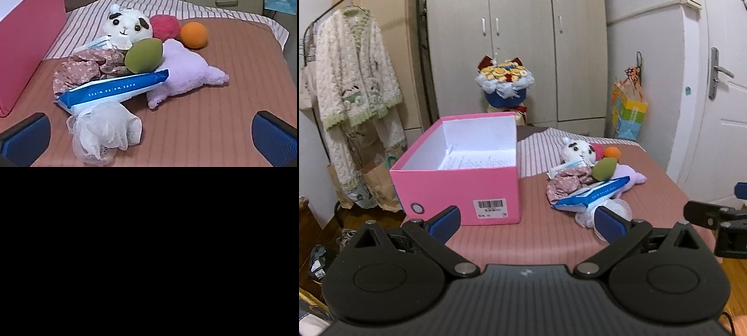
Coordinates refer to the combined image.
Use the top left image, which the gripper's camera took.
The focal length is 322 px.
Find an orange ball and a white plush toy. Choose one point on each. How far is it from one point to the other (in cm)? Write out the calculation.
Orange ball: pixel (194, 35), depth ≈ 47.9 cm
White plush toy: pixel (127, 23), depth ≈ 44.0 cm
Difference in the image plane ≈ 9.9 cm
Depth difference = 47.9 − 44.0 = 3.9 cm
Total distance = √(difference in the image plane² + depth difference²) = √(9.9² + 3.9²) = 10.6 cm
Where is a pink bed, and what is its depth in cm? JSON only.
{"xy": [253, 92], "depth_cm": 39.3}
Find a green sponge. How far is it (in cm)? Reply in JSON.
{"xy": [144, 55], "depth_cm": 38.6}
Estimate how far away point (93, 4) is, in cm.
64.9
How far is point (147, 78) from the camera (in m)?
0.345
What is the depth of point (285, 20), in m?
1.111
